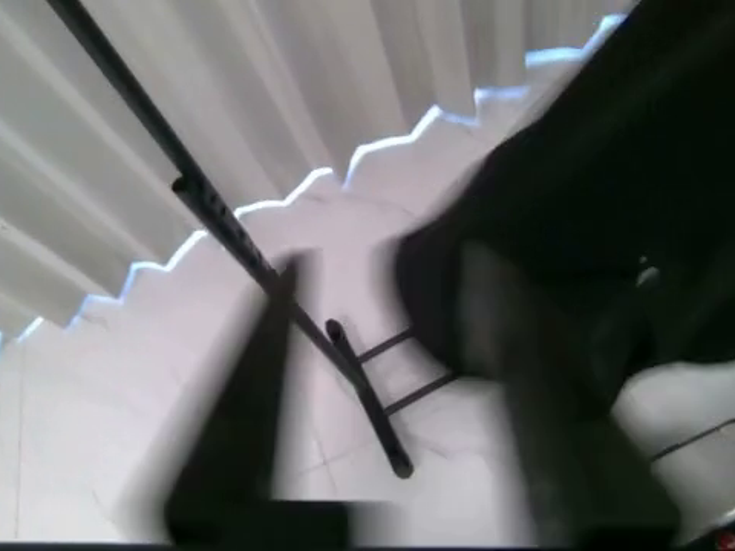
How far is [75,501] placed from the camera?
3.784 ft

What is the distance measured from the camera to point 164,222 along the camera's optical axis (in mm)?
1374

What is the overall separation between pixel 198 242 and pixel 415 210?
0.642 metres

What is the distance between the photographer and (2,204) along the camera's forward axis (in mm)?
1121

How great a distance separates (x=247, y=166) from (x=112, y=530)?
0.935 meters

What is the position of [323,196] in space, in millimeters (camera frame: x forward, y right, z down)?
(1437, -129, -228)

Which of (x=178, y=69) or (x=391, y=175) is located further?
(x=391, y=175)

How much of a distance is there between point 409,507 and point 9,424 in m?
1.106

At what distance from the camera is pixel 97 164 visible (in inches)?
45.39

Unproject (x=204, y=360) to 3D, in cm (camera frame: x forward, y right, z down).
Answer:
(127.0, -42.5, 22.1)

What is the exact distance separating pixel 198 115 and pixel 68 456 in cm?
91.7

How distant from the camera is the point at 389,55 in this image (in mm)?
1235

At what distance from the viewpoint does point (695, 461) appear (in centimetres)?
71.2

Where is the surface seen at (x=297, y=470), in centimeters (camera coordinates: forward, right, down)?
(107.3, -15.3, 42.6)

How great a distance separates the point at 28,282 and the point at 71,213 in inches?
10.13

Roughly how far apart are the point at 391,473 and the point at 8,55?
1.112 meters

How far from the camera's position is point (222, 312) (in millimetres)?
1330

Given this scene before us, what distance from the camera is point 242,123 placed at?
1207mm

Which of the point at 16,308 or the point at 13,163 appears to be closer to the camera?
the point at 13,163

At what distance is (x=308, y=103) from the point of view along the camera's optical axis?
4.017 feet
